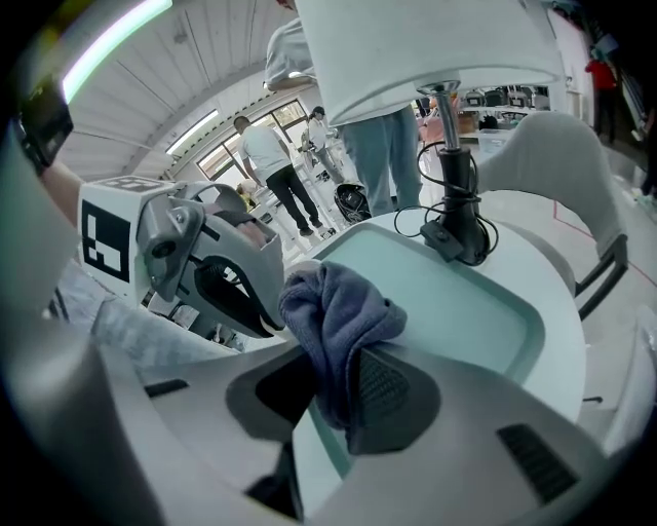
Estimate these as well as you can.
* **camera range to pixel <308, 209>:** 1.86 m
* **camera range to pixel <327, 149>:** 2.54 m
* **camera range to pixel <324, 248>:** 0.33 m
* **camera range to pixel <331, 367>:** 0.08 m
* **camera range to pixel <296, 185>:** 1.66 m
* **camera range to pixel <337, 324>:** 0.09 m
